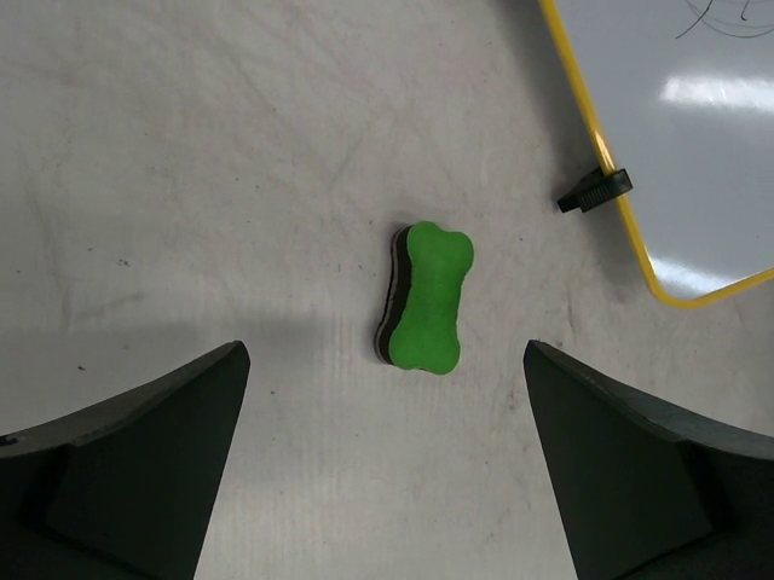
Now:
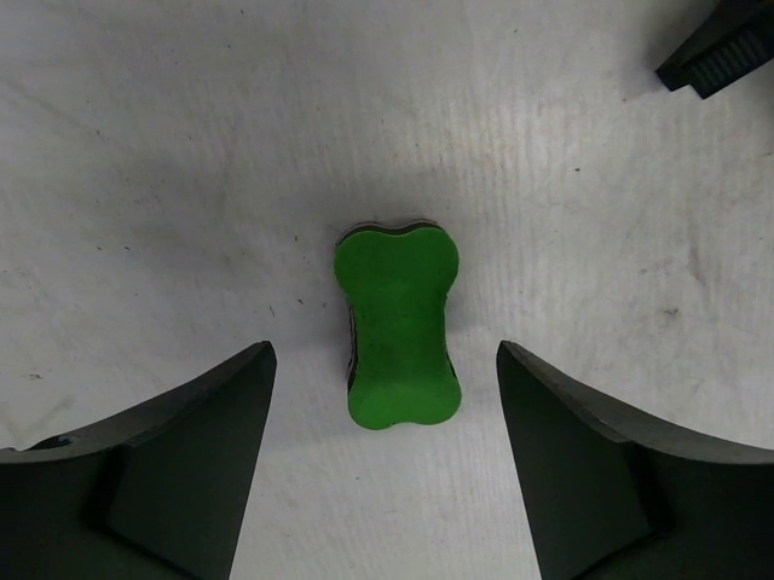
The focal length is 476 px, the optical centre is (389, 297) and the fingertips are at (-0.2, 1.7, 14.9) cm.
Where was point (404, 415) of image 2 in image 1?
[423, 360]
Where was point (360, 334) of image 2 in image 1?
[413, 287]
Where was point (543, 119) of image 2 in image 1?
[508, 206]
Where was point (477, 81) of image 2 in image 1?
[481, 174]
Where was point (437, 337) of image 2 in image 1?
[454, 305]
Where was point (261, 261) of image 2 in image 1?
[344, 230]
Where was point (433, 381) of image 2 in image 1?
[446, 337]
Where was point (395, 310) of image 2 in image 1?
[435, 277]
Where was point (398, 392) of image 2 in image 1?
[424, 339]
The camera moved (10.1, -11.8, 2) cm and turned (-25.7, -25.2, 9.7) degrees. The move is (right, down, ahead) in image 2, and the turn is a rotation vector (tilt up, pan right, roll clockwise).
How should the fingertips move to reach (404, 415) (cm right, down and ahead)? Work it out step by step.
Same point in image 1: (423, 360)
Lens distortion: small
With the camera's turn undone = (423, 360) rotated by (25.7, 25.2, -9.7) degrees = (659, 101)
Parallax in y = 101 − 415 = -314 px
Pixels from centre = 101 − 297 = -196 px
Depth = (focal length × move down − pixels from centre × move ahead) / parallax = (476 × (-11.8) − (-196) × 2) / (-314) = (-5616.8 − (-392)) / (-314) = -5224.8 / (-314) = 16.6 cm
Right of the camera = (x − centre x) × depth / focal length = (404 − 389) × 16.6 / 476 = 0.5 cm
Down from the camera = (y − centre y) × depth / focal length = (415 − 297) × 16.6 / 476 = 4.1 cm
From the fingertips = (right, down, depth) − fingertips = (0.5, 4.1, 16.6) − (-0.2, 1.7, 14.9) = (0.7, 2.4, 1.7) cm
Between the fingers? no
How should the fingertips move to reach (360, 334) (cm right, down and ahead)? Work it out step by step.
Same point in image 1: (413, 287)
Lens distortion: small
With the camera's turn undone = (413, 287) rotated by (25.7, 25.2, -9.7) degrees = (641, 7)
Parallax in y = 7 − 334 = -327 px
Pixels from centre = 7 − 297 = -290 px
Depth = (focal length × move down − pixels from centre × move ahead) / parallax = (476 × (-11.8) − (-290) × 2) / (-327) = (-5616.8 − (-580)) / (-327) = -5036.8 / (-327) = 15.4 cm
Right of the camera = (x − centre x) × depth / focal length = (360 − 389) × 15.4 / 476 = -0.9 cm
Down from the camera = (y − centre y) × depth / focal length = (334 − 297) × 15.4 / 476 = 1.2 cm
From the fingertips = (right, down, depth) − fingertips = (-0.9, 1.2, 15.4) − (-0.2, 1.7, 14.9) = (-0.7, -0.5, 0.5) cm
Between the fingers? maybe
